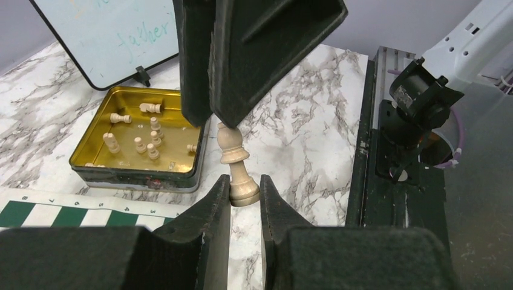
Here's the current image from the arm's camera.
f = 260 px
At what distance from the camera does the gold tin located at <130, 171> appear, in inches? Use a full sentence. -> Looking through the camera, the gold tin located at <130, 171> is about 13.8 in away.
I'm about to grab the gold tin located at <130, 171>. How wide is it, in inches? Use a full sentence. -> The physical width of the gold tin located at <130, 171> comes out to 7.1 in.
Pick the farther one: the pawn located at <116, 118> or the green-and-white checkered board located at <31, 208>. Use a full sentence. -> Seen from the camera, of the pawn located at <116, 118> and the green-and-white checkered board located at <31, 208> the further one is the pawn.
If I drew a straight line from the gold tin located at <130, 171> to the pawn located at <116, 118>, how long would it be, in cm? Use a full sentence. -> The vector from the gold tin located at <130, 171> to the pawn located at <116, 118> has a length of 15.1 cm.
